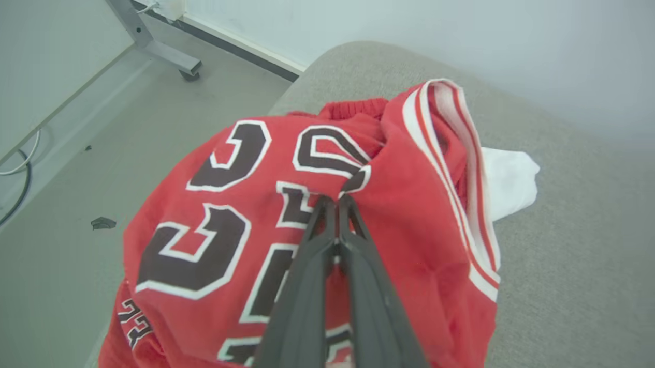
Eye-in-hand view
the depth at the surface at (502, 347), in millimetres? 169
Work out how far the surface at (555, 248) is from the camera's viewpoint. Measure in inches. 8
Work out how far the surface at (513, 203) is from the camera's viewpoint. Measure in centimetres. 20
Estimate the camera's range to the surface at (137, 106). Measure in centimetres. 64
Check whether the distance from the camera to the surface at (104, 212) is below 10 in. No.
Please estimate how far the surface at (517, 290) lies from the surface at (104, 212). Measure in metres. 0.70
